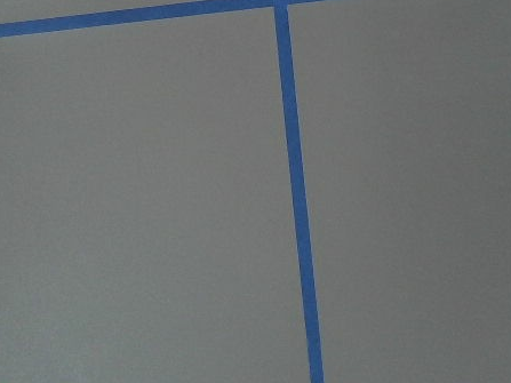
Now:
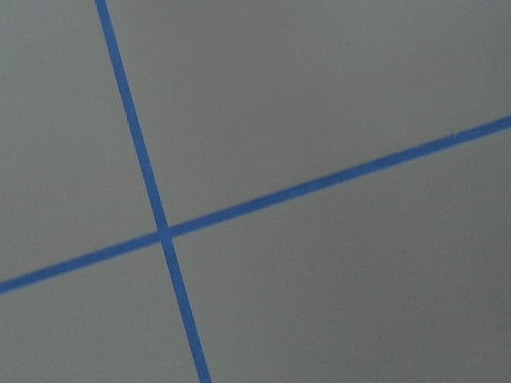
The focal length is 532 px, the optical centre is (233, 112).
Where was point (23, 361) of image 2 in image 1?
[85, 111]
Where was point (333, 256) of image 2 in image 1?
[476, 64]
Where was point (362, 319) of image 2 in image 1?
[492, 141]
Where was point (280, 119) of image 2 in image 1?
out of view
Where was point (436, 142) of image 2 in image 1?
out of view
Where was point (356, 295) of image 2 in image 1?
[491, 113]
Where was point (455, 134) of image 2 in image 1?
out of view
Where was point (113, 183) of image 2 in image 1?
out of view
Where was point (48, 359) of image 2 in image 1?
[115, 114]
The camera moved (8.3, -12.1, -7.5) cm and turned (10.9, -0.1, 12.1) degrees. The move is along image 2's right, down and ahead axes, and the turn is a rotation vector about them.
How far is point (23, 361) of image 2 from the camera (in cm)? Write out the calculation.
Same point in image 1: (85, 111)
Lens distortion: small
With the camera's turn undone = (85, 111) rotated by (-10.9, 0.1, -12.1) degrees = (97, 245)
Parallax in y = 245 − 361 = -116 px
Pixels from centre = 245 − 112 = 133 px
Depth = (focal length × move down − pixels from centre × move ahead) / parallax = (532 × (-12.1) − 133 × (-7.5)) / (-116) = (-6437.2 − (-997.5)) / (-116) = -5439.7 / (-116) = 46.9 cm
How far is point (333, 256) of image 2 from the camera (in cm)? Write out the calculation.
Same point in image 1: (476, 64)
Lens distortion: small
With the camera's turn undone = (476, 64) rotated by (-10.9, 0.1, -12.1) degrees = (470, 115)
Parallax in y = 115 − 256 = -141 px
Pixels from centre = 115 − 112 = 3 px
Depth = (focal length × move down − pixels from centre × move ahead) / parallax = (532 × (-12.1) − 3 × (-7.5)) / (-141) = (-6437.2 − (-22.5)) / (-141) = -6414.7 / (-141) = 45.5 cm
